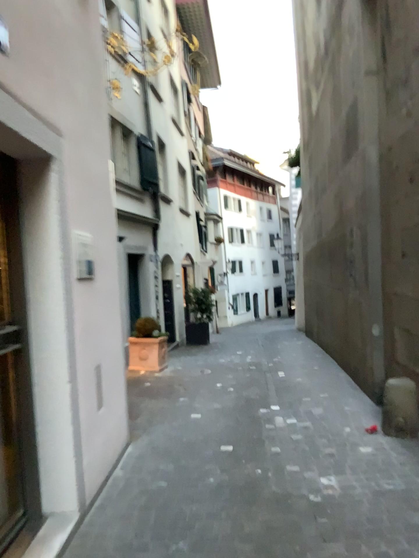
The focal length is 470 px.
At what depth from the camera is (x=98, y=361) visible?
11.0ft

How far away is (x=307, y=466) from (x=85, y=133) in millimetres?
2878

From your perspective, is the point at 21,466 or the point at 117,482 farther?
the point at 117,482

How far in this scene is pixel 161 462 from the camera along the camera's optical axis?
3555 millimetres

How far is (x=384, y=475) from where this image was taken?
3191mm

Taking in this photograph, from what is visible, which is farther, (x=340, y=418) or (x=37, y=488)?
(x=340, y=418)

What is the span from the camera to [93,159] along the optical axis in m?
3.44

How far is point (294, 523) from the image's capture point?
2.61 m

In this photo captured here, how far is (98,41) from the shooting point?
3941 millimetres

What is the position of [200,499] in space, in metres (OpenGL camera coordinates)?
(-0.05, -1.42, -2.93)

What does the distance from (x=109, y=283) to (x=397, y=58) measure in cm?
332

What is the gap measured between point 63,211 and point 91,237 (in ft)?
1.79

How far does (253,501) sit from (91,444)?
1.08 meters

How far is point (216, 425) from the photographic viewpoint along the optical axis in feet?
14.7

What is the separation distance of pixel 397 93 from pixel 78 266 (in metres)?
3.33

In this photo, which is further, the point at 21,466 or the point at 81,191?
the point at 81,191

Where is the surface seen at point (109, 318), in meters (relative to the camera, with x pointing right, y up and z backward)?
(-0.79, -0.36, -3.69)

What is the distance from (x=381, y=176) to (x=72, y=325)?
357 centimetres

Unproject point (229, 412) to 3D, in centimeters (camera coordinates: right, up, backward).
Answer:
(22, -146, -489)

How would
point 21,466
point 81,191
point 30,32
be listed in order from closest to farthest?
1. point 30,32
2. point 21,466
3. point 81,191

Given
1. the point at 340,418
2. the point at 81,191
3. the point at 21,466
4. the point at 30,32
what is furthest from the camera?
the point at 340,418

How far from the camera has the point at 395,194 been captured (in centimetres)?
443

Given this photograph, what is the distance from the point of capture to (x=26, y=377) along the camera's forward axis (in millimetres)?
2635
